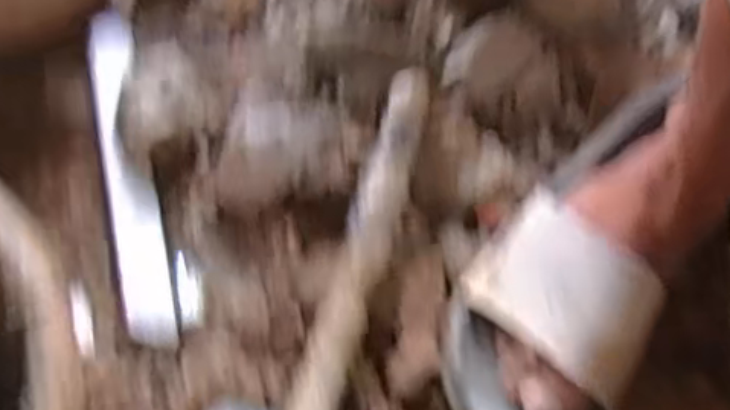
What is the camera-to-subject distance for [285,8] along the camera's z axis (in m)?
0.693

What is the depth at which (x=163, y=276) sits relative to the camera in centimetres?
59.1

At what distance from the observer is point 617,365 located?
0.485 meters

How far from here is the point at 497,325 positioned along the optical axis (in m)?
0.528

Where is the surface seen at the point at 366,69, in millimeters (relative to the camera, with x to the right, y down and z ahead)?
(2, -95, 628)

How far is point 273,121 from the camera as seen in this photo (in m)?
0.621

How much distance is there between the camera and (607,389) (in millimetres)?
487

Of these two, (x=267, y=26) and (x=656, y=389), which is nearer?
(x=656, y=389)

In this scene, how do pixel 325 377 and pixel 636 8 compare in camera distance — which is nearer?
pixel 325 377

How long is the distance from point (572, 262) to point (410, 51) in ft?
0.733

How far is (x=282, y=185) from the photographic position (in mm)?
605

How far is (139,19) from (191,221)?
178 mm

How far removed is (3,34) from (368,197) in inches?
10.94

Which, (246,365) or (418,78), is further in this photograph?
(418,78)

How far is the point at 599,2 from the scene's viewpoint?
26.46 inches

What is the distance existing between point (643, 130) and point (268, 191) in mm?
250

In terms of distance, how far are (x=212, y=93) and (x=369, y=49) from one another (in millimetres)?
114

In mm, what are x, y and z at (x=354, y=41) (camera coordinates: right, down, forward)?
(-7, -118, 650)

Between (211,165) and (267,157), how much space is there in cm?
5.6

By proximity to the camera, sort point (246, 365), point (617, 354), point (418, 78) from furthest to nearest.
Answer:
point (418, 78)
point (246, 365)
point (617, 354)

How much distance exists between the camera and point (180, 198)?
0.628 meters

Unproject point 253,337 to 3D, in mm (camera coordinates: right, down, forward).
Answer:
(-66, 80, 566)

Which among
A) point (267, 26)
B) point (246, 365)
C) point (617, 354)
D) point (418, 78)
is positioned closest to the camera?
point (617, 354)
